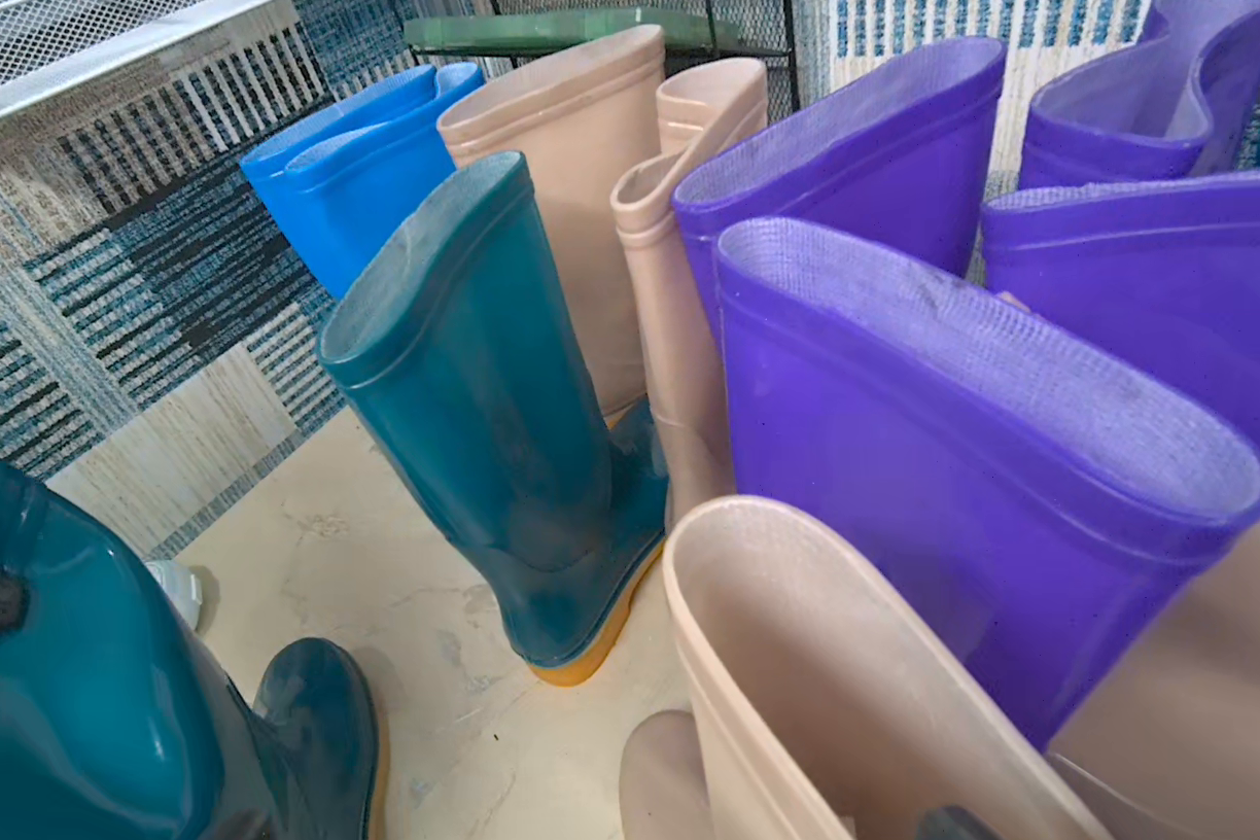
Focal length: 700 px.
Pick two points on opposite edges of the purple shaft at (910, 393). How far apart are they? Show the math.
Real size ≈ 16.6 cm
Endpoints: (725, 233), (1159, 609)
Size in the image = √((1159 - 725)² + (609 - 233)²) = 574 px
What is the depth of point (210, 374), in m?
0.686
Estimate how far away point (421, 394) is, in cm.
29.4
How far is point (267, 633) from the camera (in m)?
0.557
